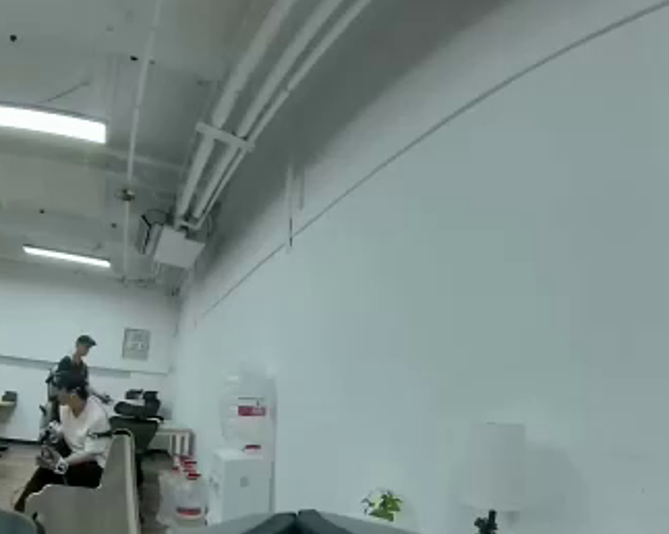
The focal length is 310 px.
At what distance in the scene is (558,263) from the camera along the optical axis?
0.698 meters

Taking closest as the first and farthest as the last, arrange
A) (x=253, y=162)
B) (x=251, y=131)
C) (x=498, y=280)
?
(x=498, y=280) → (x=251, y=131) → (x=253, y=162)

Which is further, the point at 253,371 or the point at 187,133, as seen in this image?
the point at 187,133

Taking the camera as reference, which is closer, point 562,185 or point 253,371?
point 562,185

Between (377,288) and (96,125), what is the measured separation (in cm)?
218.2

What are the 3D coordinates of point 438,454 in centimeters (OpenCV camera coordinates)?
(30.9, 51.2, 76.3)

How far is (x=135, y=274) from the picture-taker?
4935 millimetres

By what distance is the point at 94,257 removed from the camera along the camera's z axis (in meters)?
3.880

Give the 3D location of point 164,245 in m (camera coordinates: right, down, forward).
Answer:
(-1.978, -0.333, 3.458)

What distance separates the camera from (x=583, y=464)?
1.592 feet

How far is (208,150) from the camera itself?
6.887 ft

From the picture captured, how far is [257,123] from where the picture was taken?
1.906 meters

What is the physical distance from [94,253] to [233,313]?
11.530ft

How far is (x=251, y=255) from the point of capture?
2.518 m

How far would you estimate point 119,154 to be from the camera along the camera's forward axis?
2867 millimetres

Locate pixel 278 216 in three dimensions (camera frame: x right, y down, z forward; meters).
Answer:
(-0.385, -0.363, 2.225)

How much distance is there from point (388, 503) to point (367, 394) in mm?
398

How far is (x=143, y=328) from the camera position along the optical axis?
197.99 inches

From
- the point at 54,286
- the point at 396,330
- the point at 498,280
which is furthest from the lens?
the point at 54,286

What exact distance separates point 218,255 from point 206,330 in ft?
2.821

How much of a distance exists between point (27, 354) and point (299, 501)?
556.9 centimetres

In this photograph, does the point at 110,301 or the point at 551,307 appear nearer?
the point at 551,307

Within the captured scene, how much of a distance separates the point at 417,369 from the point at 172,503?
7.619 ft
